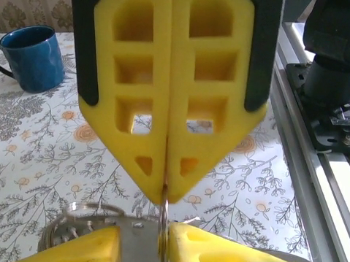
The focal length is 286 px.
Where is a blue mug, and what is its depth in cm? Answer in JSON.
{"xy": [32, 58], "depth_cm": 43.7}
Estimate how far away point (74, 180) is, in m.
0.337
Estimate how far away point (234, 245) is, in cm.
7.4
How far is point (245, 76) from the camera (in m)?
0.073
